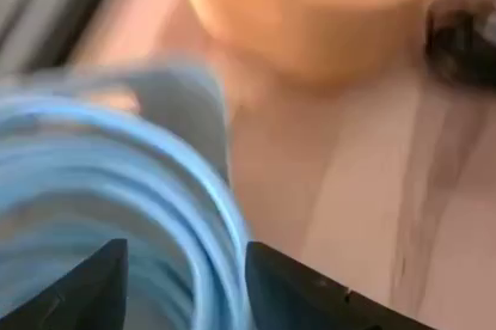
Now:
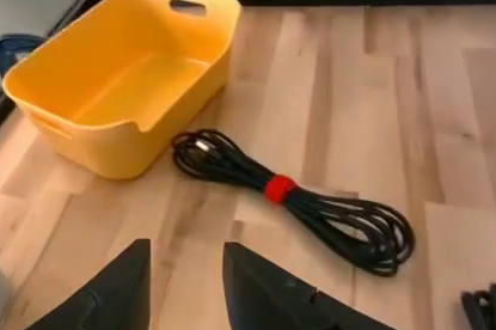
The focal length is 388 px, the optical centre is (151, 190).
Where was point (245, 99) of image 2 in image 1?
out of view
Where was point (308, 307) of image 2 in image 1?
on the gripper
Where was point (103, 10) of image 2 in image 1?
out of view
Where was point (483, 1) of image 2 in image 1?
out of view
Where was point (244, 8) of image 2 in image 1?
out of view
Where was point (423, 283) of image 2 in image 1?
out of view
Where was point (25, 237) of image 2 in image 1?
hidden
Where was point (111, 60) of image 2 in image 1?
out of view
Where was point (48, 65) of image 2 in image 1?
out of view
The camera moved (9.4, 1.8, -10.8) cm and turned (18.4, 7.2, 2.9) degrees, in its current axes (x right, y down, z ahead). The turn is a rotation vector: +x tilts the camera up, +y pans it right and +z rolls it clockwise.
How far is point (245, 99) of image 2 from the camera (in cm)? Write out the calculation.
Same point in image 1: out of view, so can't triangulate
Depth ≈ 38.1 cm
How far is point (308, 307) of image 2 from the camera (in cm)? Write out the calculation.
Same point in image 1: it moves with the camera, so can't triangulate
Depth ≈ 6.7 cm
